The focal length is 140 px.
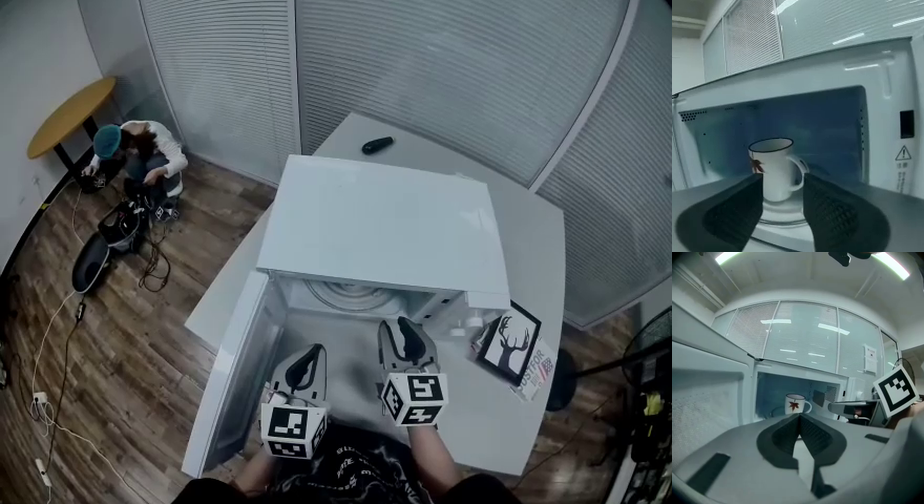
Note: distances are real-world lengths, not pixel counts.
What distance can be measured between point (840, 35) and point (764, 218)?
0.93 metres

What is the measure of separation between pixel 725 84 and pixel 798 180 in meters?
0.18

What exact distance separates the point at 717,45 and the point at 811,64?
2.43m

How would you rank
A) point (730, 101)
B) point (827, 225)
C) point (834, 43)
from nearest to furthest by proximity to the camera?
point (827, 225)
point (730, 101)
point (834, 43)

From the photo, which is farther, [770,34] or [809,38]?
[770,34]

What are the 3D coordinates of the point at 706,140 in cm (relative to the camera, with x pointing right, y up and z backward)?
(-19.9, -3.7, -28.2)

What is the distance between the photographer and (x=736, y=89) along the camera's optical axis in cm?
14.8

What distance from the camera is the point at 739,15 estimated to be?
4.398ft

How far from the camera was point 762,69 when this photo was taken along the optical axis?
133 mm

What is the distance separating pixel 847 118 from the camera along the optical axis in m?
0.36

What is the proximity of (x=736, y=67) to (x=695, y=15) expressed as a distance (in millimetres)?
2041

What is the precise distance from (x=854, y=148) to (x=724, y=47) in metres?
2.09

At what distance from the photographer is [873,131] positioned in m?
0.11

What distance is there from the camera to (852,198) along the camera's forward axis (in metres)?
0.07

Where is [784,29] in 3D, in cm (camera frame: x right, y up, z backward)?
(-9.3, 77.9, -99.3)

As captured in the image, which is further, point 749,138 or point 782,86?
point 749,138

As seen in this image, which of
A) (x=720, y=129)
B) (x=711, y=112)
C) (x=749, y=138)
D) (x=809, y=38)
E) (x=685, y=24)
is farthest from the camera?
(x=685, y=24)

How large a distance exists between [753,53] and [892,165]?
1.52m

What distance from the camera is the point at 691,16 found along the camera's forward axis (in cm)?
189.0

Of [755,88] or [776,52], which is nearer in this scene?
[755,88]

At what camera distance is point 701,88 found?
16.7 centimetres

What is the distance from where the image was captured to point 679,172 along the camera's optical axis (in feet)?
0.67

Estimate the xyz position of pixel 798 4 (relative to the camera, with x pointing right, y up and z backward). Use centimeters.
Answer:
(3.1, 90.9, -85.5)
